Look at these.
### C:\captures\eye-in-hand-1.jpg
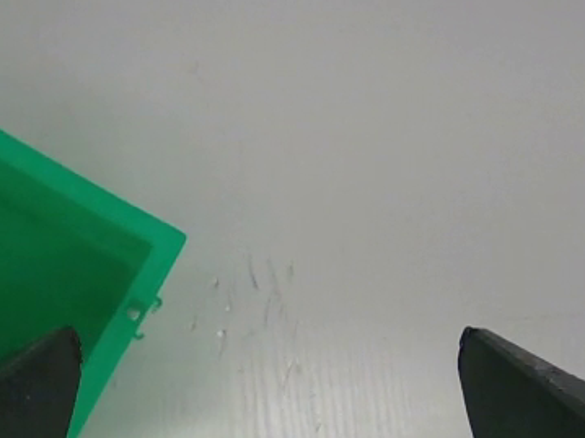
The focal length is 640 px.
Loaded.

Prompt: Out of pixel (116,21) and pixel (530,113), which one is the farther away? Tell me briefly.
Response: Checking pixel (116,21) against pixel (530,113), the farther from the camera turns out to be pixel (530,113).

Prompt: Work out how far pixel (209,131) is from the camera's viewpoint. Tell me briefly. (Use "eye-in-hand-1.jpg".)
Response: In camera coordinates, pixel (209,131) has a depth of 33.7 cm.

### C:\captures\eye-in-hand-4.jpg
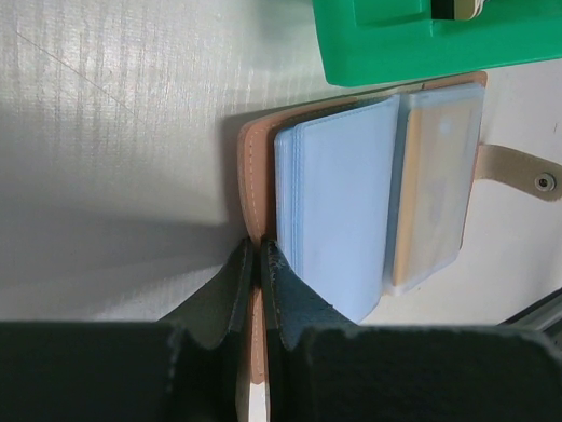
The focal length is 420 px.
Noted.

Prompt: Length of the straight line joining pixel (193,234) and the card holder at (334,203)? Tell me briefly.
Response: Measured point to point, pixel (193,234) and the card holder at (334,203) are 5.4 cm apart.

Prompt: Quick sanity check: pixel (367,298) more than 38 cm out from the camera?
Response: No.

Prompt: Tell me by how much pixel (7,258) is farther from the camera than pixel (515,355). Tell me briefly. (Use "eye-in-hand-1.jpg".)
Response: Subtracting the depth of pixel (515,355) from that of pixel (7,258) gives 17.1 cm.

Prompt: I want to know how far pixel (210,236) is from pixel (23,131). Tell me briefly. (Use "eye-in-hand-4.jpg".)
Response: Measured point to point, pixel (210,236) and pixel (23,131) are 6.3 cm apart.

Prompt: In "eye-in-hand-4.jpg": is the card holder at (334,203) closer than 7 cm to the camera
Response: No.

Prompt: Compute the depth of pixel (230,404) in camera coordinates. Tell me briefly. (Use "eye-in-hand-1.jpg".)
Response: From where the picture was taken, pixel (230,404) is about 31.2 cm away.

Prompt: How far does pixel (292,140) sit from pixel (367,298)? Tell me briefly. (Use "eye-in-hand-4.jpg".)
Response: The vector from pixel (367,298) to pixel (292,140) has a length of 9.8 cm.

